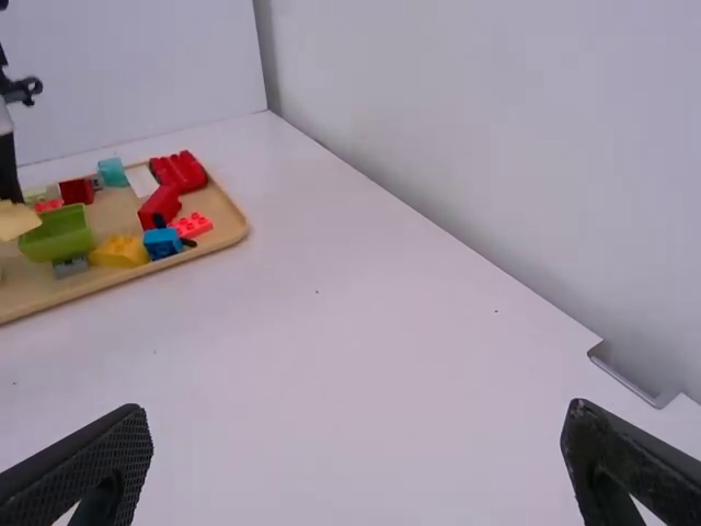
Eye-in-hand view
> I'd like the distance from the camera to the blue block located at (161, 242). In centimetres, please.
45.1 centimetres
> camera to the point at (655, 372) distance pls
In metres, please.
0.370 metres
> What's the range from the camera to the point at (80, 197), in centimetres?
56.2 centimetres
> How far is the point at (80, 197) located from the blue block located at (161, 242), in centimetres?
20.4 centimetres
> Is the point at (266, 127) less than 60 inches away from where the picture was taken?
Yes
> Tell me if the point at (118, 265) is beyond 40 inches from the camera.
No
